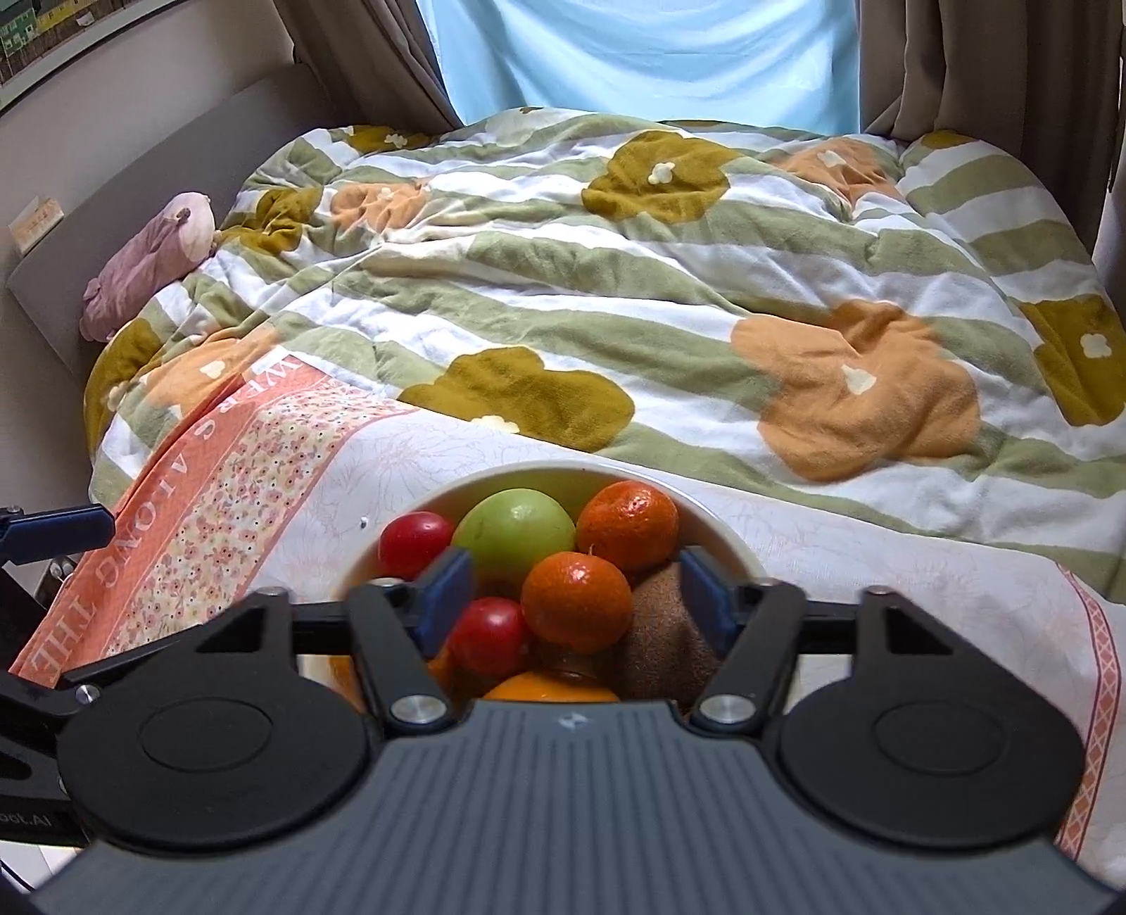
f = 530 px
range the pink plush toy at [148, 268] to the white bowl at [732, 546]: 1211mm.
true width of the tangerine at [578, 602]: 39mm.
farther from viewpoint the pink plush toy at [148, 268] vs the white bowl at [732, 546]: The pink plush toy.
the tangerine at [578, 602] → the green apple at [514, 532] length: 44mm.
the tangerine at [578, 602] or the green apple at [514, 532] farther away: The green apple.
